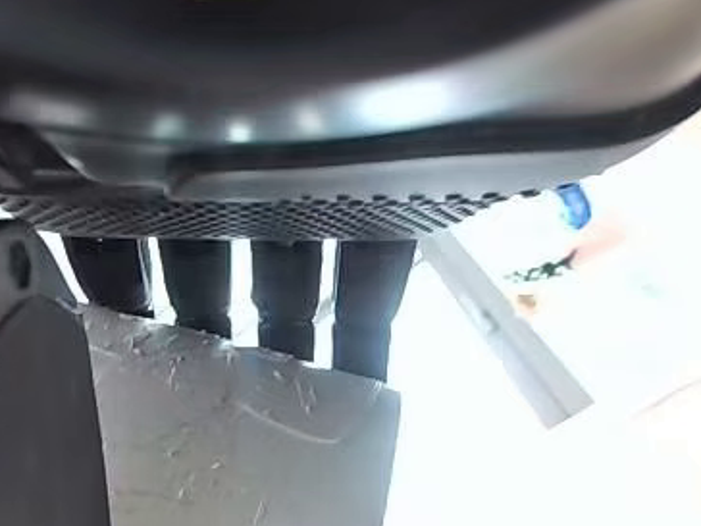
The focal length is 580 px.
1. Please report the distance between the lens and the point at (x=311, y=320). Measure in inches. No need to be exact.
6in
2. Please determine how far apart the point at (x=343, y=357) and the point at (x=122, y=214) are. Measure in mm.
81mm
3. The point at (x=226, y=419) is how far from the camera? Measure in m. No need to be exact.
0.11m
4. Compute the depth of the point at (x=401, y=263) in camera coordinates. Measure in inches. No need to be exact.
5in
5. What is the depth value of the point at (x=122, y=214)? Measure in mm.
69mm
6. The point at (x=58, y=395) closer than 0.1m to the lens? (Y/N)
Y
